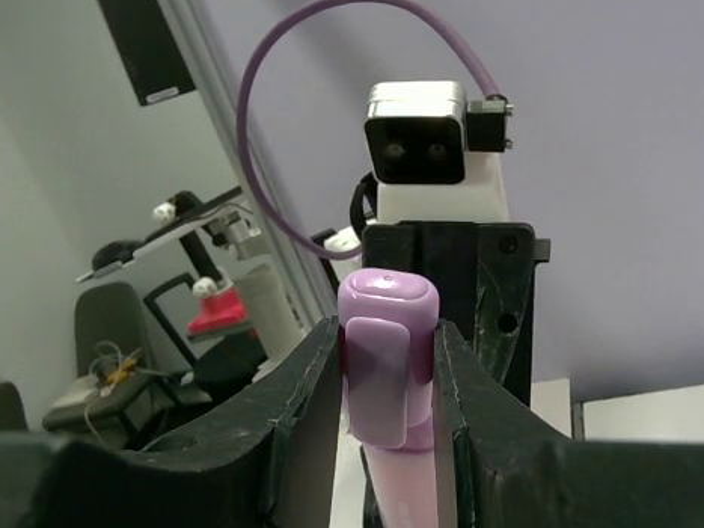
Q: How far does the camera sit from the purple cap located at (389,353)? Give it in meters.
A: 0.133 m.
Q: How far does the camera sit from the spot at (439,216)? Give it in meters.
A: 0.265 m.
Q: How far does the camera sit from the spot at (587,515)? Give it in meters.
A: 0.030 m.
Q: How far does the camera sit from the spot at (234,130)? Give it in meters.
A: 0.770 m.
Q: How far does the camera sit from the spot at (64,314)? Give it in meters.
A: 2.797 m.
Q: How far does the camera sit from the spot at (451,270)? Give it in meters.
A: 0.248 m.
